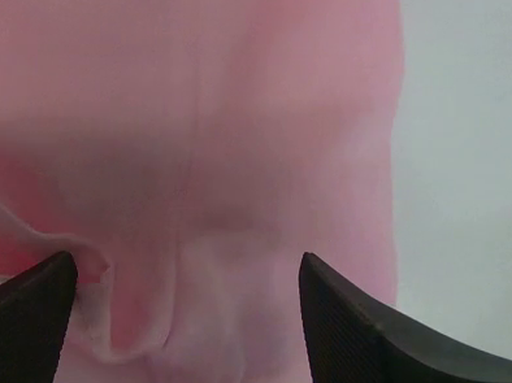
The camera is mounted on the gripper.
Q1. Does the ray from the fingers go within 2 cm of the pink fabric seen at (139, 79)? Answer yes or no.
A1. No

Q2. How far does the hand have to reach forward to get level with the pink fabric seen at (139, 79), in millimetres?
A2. 48 mm

